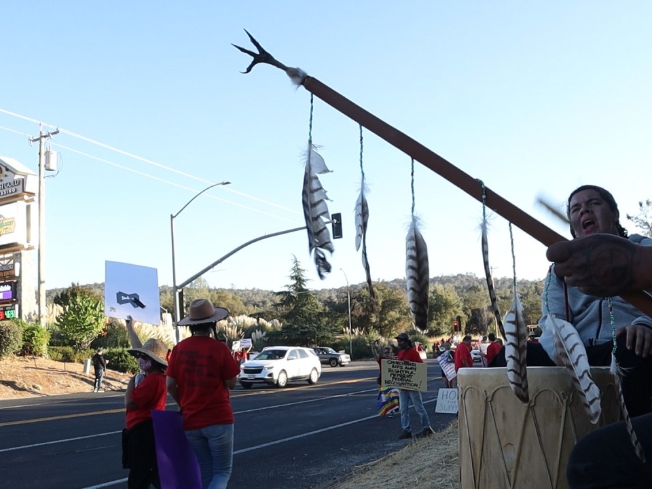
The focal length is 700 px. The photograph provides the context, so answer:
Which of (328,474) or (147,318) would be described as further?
(147,318)

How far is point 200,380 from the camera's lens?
18.7 ft

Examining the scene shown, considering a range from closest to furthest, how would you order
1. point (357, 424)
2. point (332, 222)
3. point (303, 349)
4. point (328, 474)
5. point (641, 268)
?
point (641, 268) < point (332, 222) < point (328, 474) < point (357, 424) < point (303, 349)

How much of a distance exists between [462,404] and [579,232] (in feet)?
3.43

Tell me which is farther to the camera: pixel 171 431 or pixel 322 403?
pixel 322 403

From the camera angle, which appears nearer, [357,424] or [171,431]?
[171,431]

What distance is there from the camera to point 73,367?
31876mm

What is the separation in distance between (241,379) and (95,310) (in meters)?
11.7

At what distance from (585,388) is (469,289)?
67341mm

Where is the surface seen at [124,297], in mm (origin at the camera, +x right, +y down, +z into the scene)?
(-2789, 739, 9769)

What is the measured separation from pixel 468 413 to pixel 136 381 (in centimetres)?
369

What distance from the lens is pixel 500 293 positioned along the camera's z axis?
294 centimetres

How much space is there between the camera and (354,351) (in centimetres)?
5502

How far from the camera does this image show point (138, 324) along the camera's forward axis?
36.4m

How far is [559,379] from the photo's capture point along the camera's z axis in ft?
9.62

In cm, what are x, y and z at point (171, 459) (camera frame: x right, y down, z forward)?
(-126, 175, 572)

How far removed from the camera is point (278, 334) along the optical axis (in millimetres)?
56233

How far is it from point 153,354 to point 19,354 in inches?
1158

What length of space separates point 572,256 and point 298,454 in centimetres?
935

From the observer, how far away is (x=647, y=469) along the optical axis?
65.4 inches

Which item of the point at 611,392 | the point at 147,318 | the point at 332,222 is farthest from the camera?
the point at 147,318

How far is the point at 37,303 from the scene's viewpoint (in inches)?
1477

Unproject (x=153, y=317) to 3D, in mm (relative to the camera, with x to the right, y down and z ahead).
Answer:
(-2691, 1142, 11008)
